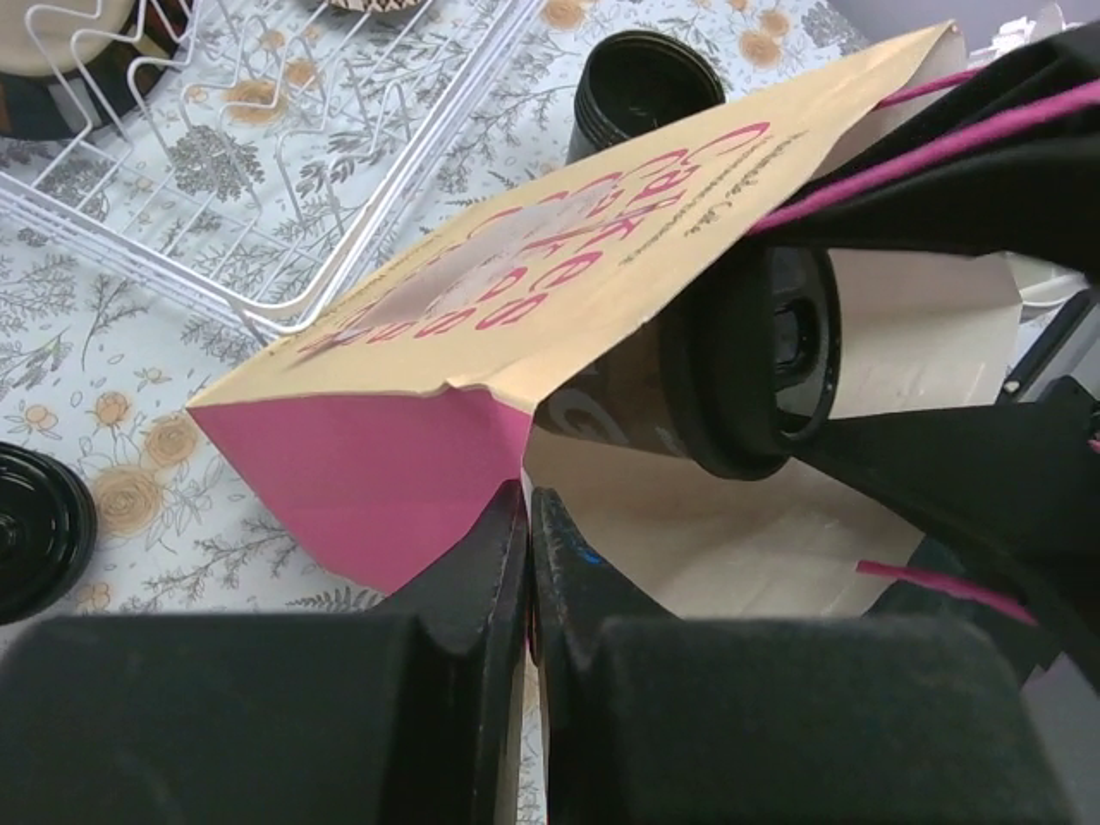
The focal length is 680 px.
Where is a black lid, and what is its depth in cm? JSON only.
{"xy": [47, 507], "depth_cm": 33.0}
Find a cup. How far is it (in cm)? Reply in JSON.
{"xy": [643, 81], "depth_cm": 43.2}
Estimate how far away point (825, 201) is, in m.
0.15
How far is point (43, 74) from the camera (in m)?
0.39
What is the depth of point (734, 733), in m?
0.03
